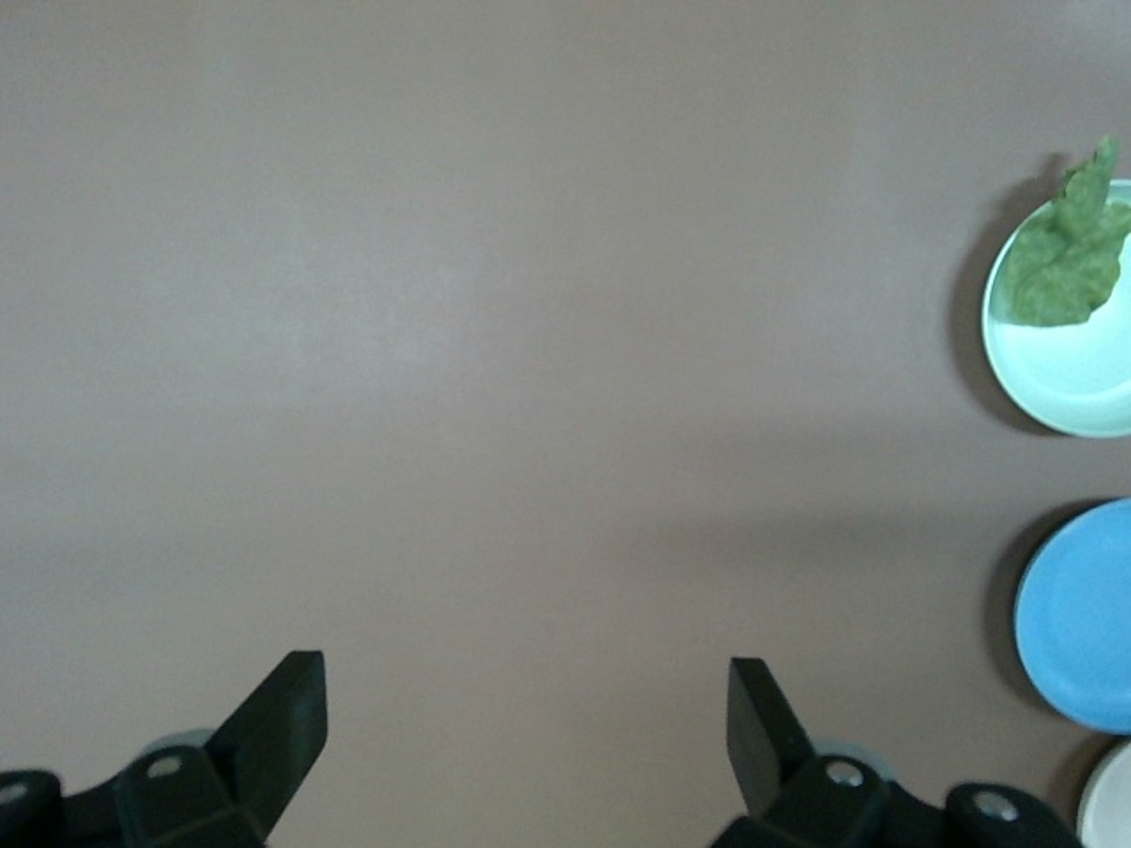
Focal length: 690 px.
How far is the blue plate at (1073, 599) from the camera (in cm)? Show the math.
True size ≈ 16.4 cm
Edge pixels: (1072, 520), (1072, 718)
Apparent size = 718 - 520 = 198 px
Depth = focal length × true size / apparent size = 690 × 16.4 / 198 = 57.2 cm
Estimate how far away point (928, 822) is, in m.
0.10
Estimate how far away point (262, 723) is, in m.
0.12
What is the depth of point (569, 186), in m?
0.54
